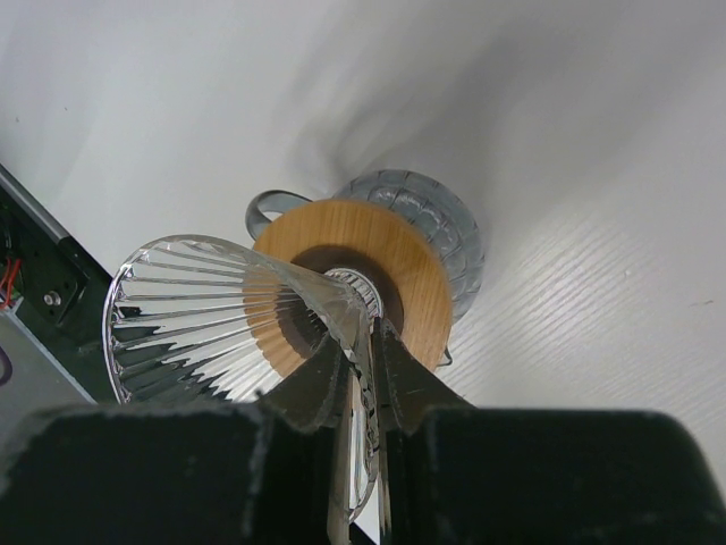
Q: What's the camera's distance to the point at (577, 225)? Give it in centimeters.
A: 25.8 cm.
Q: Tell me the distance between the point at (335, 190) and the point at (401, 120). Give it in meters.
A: 0.063 m.
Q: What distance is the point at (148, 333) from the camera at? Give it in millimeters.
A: 160 mm.
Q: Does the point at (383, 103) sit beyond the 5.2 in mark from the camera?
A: Yep.
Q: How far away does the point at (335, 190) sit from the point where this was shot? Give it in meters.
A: 0.301 m.
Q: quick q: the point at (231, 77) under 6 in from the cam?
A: Nope.
